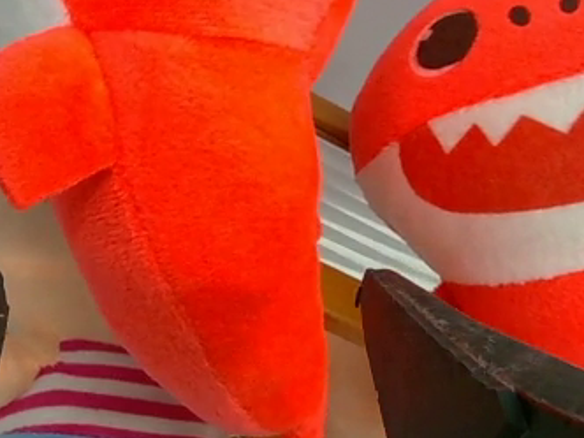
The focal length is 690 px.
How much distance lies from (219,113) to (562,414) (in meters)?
0.100

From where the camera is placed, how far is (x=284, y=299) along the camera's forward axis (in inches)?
6.69

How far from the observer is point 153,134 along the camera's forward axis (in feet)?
0.482

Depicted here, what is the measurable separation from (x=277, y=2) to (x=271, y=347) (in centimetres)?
8.2

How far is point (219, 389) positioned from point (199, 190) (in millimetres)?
50

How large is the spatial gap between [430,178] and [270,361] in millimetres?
80

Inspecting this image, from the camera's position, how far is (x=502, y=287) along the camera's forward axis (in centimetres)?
21.0

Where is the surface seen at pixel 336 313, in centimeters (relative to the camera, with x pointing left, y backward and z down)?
(-1.4, -22.5, 3.0)

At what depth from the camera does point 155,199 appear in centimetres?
14.7

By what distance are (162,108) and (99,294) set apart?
0.047 meters

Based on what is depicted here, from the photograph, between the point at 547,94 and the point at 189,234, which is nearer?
the point at 189,234

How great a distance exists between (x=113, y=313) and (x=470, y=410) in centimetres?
9.8

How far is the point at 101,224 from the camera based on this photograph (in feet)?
0.492

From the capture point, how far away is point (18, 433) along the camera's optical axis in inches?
8.65

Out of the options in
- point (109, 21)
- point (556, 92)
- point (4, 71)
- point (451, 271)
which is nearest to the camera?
point (4, 71)

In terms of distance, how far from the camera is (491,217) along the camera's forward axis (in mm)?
206

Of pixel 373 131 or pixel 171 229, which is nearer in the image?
pixel 171 229

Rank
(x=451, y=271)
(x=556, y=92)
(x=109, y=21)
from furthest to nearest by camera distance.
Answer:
(x=451, y=271) > (x=556, y=92) > (x=109, y=21)

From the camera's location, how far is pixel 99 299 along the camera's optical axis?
16.1 centimetres

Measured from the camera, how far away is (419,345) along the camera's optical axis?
10.5cm

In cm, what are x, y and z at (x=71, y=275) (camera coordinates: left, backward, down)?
(8.2, -24.9, 2.1)

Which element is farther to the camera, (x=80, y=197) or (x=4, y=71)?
(x=80, y=197)

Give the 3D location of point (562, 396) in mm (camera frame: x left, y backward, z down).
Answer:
(-30, -82, 20)
